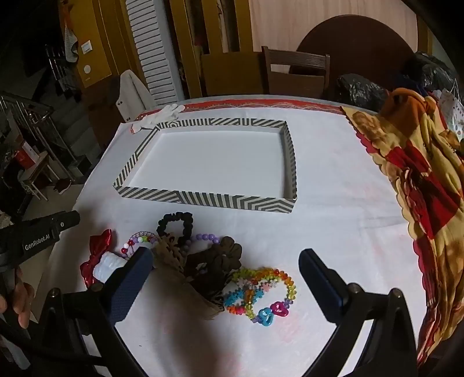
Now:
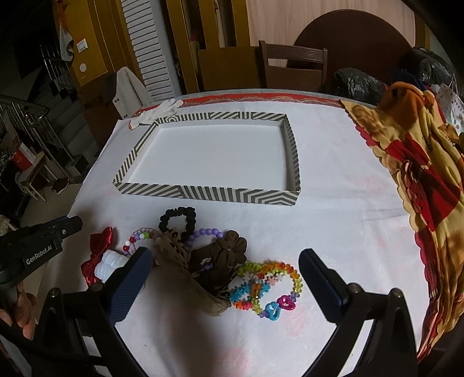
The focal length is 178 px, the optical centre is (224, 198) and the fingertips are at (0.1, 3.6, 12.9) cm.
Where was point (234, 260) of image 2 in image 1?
[229, 265]
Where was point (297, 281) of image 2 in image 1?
[291, 288]
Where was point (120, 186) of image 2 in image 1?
[120, 189]
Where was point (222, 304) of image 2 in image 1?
[215, 308]
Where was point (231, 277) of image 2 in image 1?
[226, 282]
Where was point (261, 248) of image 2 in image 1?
[256, 255]
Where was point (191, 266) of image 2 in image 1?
[187, 270]
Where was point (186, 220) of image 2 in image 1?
[183, 225]
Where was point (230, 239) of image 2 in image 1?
[225, 245]
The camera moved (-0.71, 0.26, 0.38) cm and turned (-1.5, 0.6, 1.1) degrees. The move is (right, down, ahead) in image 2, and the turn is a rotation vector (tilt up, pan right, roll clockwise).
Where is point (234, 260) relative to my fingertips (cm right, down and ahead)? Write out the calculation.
Match in image 1: (229, 265)
Lens distortion: small
Without the rotation = (229, 265) rotated by (1.5, -0.6, -1.1) degrees = (228, 260)
Parallax in x = 228 - 234 = -6 px, too small to triangulate
Estimated depth ~ 20.5 cm
Right of the camera ~ 1.3 cm
Down from the camera ~ 7.5 cm
Offset = (right, down, depth) - fingertips = (1.3, 7.5, 20.5) - (0.1, 3.6, 12.9) = (1.2, 3.9, 7.6) cm
Between the fingers? no
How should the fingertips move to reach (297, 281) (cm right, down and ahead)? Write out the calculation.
Match in image 1: (291, 288)
Lens distortion: too large to triangulate
Estimated depth ~ 19.7 cm
Right of the camera ~ 9.5 cm
Down from the camera ~ 10.7 cm
Offset = (right, down, depth) - fingertips = (9.5, 10.7, 19.7) - (0.1, 3.6, 12.9) = (9.4, 7.1, 6.8) cm
Between the fingers? no
